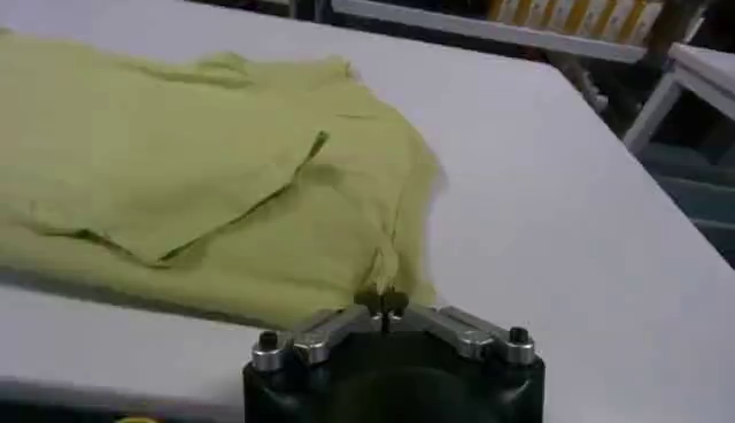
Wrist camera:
Q: Looking at this photo, what's the depth of pixel [590, 290]?
[1] 43.3 cm
[2] 27.2 cm
[3] 109.6 cm
[4] 68.9 cm
A: [2]
Q: So how far away from us is pixel [557, 191] in this picture?
[1] 17.6 cm
[2] 74.7 cm
[3] 36.2 cm
[4] 8.5 cm
A: [3]
Q: Estimate how far from the lens pixel [572, 281] is.
[1] 27.6 cm
[2] 19.0 cm
A: [1]
Q: Can you tell me which is farther away, pixel [23, 127] or pixel [184, 237]?
[1] pixel [184, 237]
[2] pixel [23, 127]
A: [2]
Q: Okay, pixel [683, 177] versus pixel [683, 253]: which one's closer to the camera?
[1] pixel [683, 177]
[2] pixel [683, 253]
A: [2]
Q: Taking depth into account, what's the distance between pixel [572, 281] and pixel [683, 177]?
[1] 350.9 cm
[2] 227.5 cm
[3] 147.5 cm
A: [2]
